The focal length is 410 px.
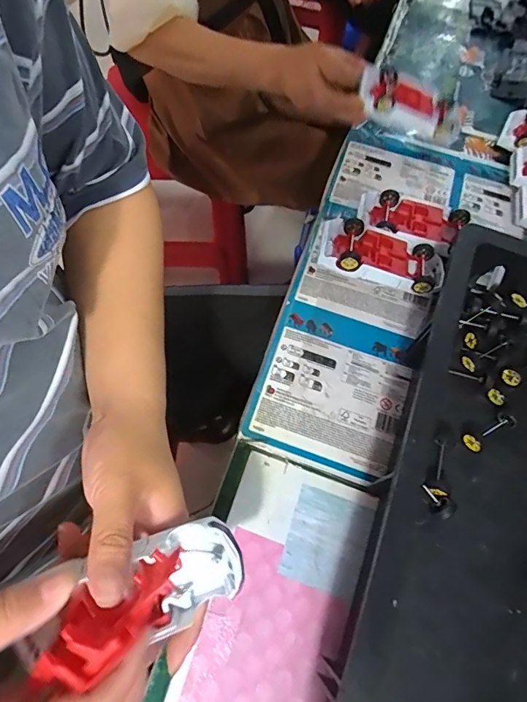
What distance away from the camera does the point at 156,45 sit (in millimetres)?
541

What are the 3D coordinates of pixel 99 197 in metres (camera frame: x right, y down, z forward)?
(-0.136, -0.128, 0.332)

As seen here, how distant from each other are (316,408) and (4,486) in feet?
0.80

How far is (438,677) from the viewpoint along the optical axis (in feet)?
0.98

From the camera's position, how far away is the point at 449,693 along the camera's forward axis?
0.30m

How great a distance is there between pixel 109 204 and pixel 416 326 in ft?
1.01

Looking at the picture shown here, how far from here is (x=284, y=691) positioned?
0.947ft

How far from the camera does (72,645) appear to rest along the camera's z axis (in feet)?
0.65

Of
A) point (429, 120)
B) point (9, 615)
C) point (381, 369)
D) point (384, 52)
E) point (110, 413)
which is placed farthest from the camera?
point (384, 52)

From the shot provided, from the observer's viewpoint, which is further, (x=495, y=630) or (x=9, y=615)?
(x=495, y=630)

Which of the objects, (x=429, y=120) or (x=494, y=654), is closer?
(x=494, y=654)

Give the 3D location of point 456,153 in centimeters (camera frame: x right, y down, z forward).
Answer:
(24.1, -24.9, 52.2)

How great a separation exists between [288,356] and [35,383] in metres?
0.22

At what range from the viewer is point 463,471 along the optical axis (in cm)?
35.2

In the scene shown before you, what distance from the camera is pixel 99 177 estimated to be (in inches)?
12.77

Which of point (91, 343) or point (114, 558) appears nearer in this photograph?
point (114, 558)

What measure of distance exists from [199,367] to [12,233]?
354 mm

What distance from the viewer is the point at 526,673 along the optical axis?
0.30 meters

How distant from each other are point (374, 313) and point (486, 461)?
0.17 meters

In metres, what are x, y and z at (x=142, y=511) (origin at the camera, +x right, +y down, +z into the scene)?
(-0.074, 0.098, 0.250)

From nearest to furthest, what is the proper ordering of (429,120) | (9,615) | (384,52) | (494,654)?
(9,615) → (494,654) → (429,120) → (384,52)

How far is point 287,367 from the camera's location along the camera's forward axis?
15.34 inches

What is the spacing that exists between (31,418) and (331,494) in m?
0.23
